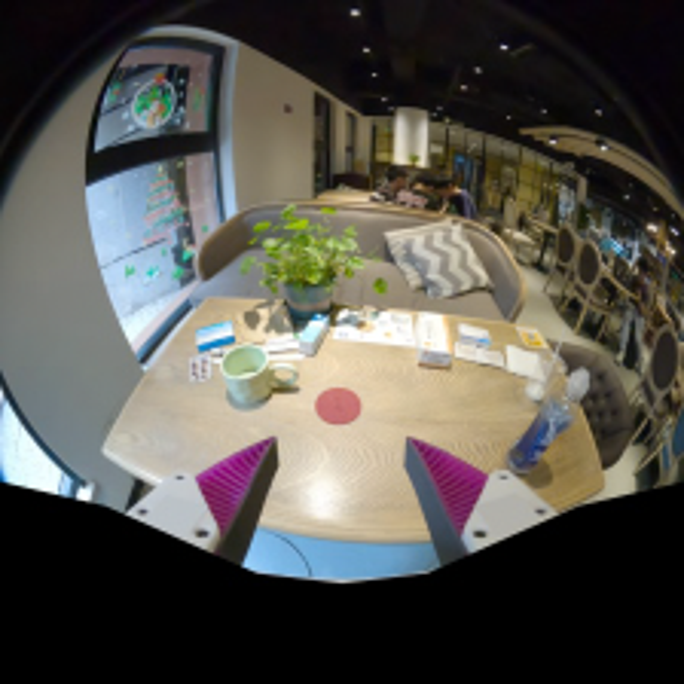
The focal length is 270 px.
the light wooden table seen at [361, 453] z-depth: 43.5 cm
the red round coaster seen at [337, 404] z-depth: 51.8 cm
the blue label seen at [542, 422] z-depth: 34.1 cm
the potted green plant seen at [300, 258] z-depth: 60.6 cm
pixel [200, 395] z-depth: 51.2 cm
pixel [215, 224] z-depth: 166.6 cm
